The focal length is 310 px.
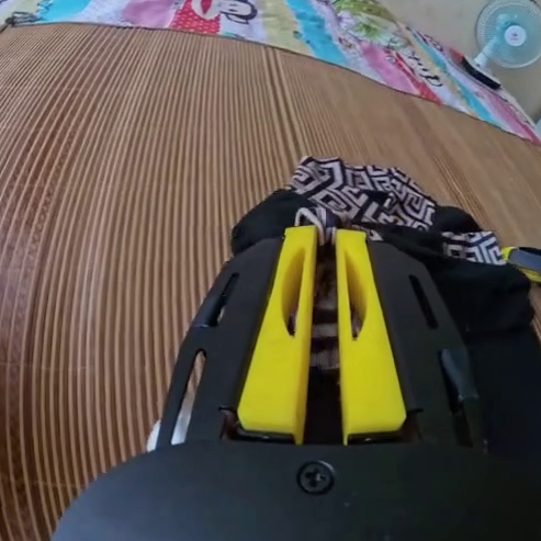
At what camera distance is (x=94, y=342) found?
0.239 metres

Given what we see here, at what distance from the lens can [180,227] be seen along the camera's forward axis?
0.308 metres

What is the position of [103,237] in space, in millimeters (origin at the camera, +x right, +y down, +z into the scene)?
(-163, -28, 283)

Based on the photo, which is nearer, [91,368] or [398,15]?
[91,368]

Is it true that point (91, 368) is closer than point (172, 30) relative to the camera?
Yes

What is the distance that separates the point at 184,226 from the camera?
0.310 metres

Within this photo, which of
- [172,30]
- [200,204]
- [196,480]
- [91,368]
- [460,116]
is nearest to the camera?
[196,480]

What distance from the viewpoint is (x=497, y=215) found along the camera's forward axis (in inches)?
19.28

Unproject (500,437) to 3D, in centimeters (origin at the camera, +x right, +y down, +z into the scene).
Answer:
(24.5, 19.9, 25.8)

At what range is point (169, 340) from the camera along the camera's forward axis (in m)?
0.255

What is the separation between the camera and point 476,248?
36.6 centimetres

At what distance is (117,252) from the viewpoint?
27.9 centimetres

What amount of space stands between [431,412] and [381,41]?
1.142 m

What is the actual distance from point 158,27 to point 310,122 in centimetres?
39.4

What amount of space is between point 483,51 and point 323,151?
1.350 metres

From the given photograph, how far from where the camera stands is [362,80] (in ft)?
2.005

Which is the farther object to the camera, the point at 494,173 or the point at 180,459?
the point at 494,173

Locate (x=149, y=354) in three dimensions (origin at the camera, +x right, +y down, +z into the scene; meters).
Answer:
(-0.100, 0.069, 0.245)

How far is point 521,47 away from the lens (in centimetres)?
82.4

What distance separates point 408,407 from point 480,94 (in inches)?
53.17

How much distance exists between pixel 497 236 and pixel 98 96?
69.2 cm

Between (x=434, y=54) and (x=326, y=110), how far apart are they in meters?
0.991

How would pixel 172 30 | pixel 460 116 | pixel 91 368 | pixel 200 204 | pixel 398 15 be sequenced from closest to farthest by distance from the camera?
pixel 91 368, pixel 200 204, pixel 172 30, pixel 460 116, pixel 398 15
